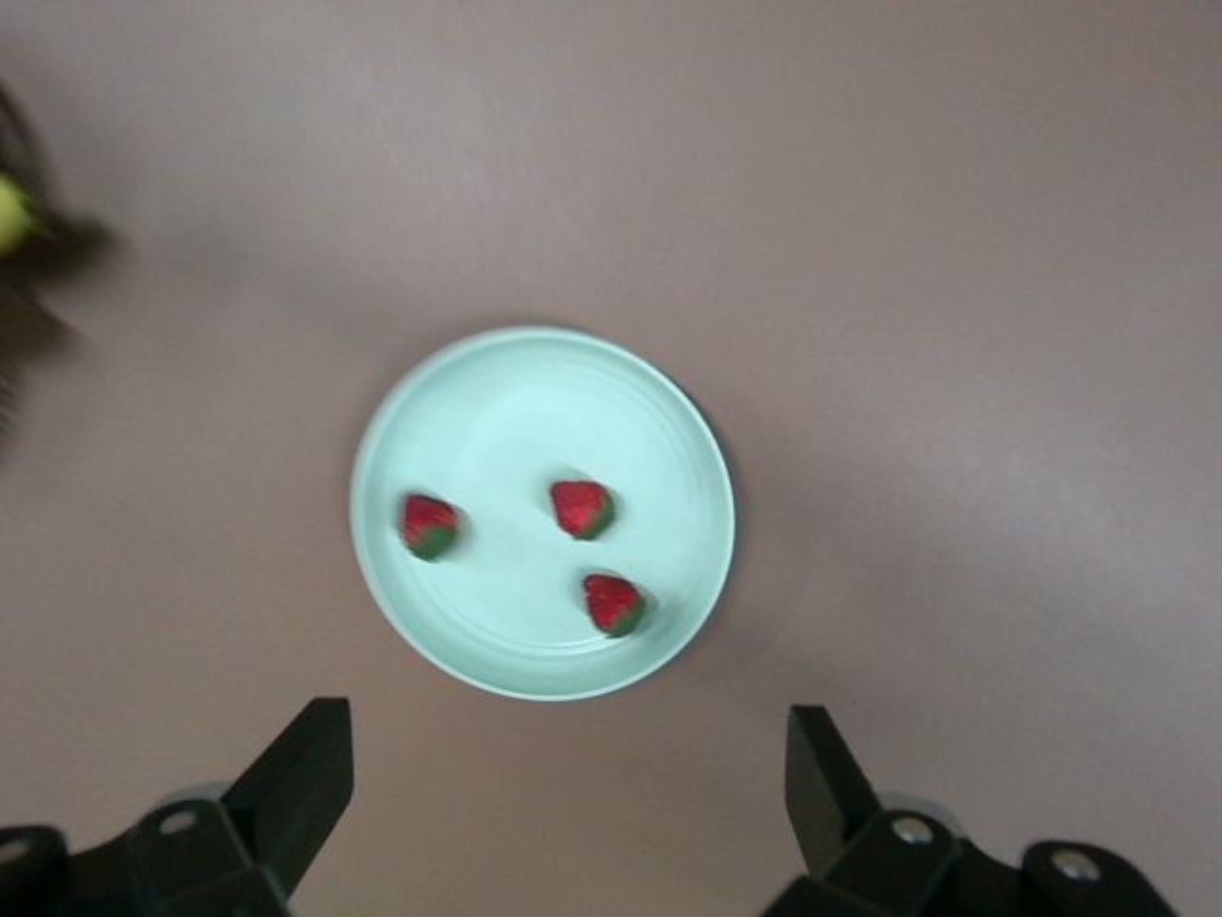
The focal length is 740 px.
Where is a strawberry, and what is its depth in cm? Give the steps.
Pixel: (613, 600)
Endpoints: (587, 578), (634, 625)
Span in pixels = √((634 - 587)² + (625 - 578)²) = 66 px
Actual span ≈ 3.6 cm
Distance from the camera = focal length × actual span / span in pixels = 740 × 3.6 / 66 = 40.4 cm
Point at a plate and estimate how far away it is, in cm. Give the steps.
Pixel: (510, 411)
Endpoints: (352, 513), (734, 513)
Span in pixels = 734 - 352 = 382 px
Actual span ≈ 20.0 cm
Distance from the camera = focal length × actual span / span in pixels = 740 × 20.0 / 382 = 38.7 cm
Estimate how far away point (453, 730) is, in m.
0.44
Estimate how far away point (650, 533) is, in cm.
40.4
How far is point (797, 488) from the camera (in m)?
0.40
